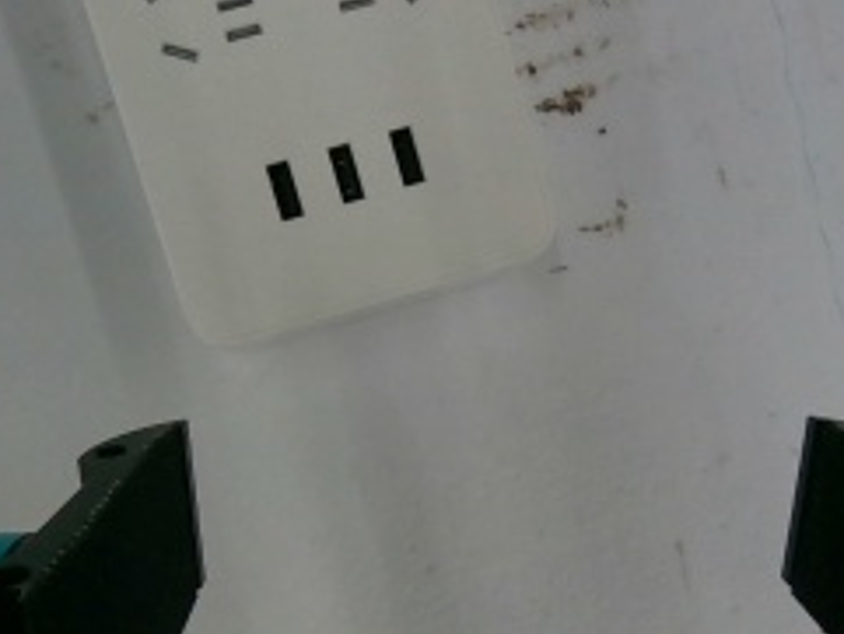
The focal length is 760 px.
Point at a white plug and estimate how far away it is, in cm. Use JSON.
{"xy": [327, 113], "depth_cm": 16.3}
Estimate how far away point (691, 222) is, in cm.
20.0
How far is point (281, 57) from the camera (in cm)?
16.1
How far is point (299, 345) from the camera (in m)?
0.194
